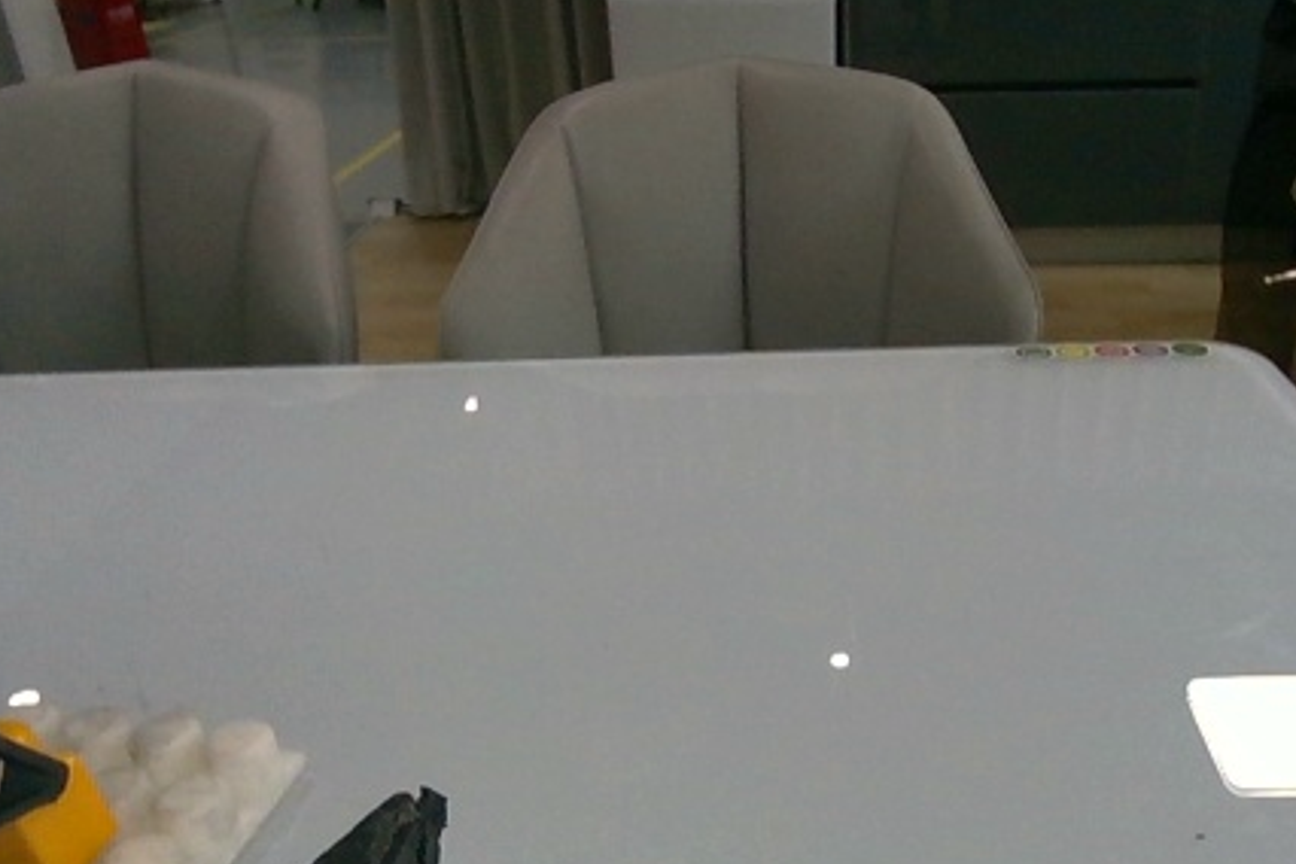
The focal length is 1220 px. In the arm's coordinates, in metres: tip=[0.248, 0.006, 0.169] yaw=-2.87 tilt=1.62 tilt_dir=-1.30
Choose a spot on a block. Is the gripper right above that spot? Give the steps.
Block: at (28, 832)
Where the gripper would land: below the image
Error right in the image: about -0.256 m
Error up in the image: about 0.215 m
Image right, in the arm's axes = (cos(yaw), sin(yaw)) = (cos(-2.87), sin(-2.87)) = (-0.963, -0.268)
Image up, in the arm's axes = (-sin(yaw), cos(yaw)) = (0.268, -0.963)
Move = error right * image right + error up * image up = -0.256 * (-0.963, -0.268) + 0.215 * (0.268, -0.963) = (0.304, -0.138) m
Goal = tip + move = (0.248, 0.006) + (0.304, -0.138) = (0.552, -0.132) m
Distance to move = sqrt(0.304^2 + (-0.138)^2) = 0.334 m
Lined up (within 0.02 m)? 0.334 >= 0.02, so no
